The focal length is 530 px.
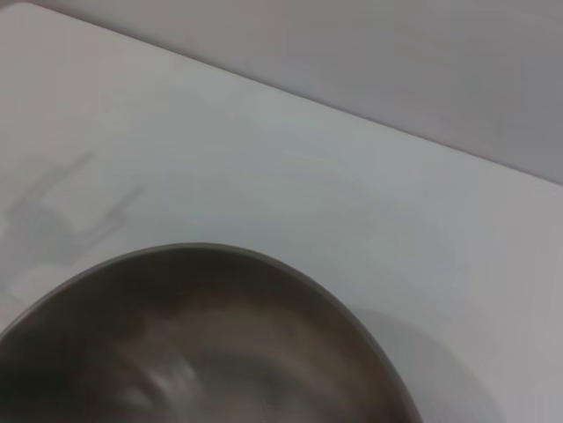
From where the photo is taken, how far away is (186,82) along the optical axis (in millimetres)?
499

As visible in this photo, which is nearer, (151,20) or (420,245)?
(420,245)

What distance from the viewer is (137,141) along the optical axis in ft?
1.512

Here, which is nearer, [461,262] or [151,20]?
[461,262]

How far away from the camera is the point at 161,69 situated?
513 millimetres

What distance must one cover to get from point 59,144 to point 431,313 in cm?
33.8

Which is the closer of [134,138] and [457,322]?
[457,322]

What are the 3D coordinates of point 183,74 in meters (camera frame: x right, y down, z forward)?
(-0.098, -0.131, 0.506)

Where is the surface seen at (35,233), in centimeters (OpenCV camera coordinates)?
(-19.4, 1.6, 41.4)

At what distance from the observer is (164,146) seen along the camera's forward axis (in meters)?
0.455

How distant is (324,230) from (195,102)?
181 mm

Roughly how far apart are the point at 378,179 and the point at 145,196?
18.5cm

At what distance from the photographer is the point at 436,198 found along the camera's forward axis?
401 millimetres

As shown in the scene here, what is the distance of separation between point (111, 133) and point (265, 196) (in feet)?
0.515

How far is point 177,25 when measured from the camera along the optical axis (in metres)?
0.496

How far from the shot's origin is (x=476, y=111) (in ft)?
1.312

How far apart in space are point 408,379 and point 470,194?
0.150 metres

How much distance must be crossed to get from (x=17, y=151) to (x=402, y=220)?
0.333 meters

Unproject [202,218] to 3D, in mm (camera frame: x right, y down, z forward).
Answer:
(-65, 4, 409)

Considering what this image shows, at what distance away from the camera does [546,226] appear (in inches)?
14.95

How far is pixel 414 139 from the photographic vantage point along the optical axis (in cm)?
43.6
